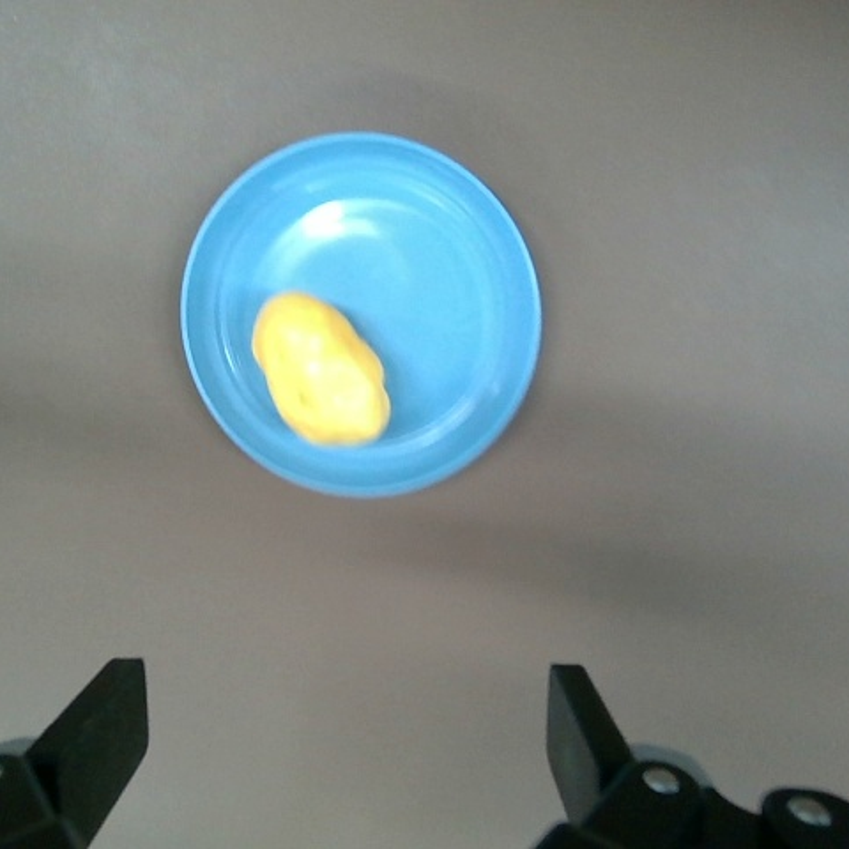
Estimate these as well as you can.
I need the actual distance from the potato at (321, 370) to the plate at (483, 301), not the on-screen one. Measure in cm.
10.3
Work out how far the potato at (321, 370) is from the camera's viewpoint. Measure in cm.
35.6
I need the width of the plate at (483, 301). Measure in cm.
20.0
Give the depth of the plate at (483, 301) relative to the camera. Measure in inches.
15.3
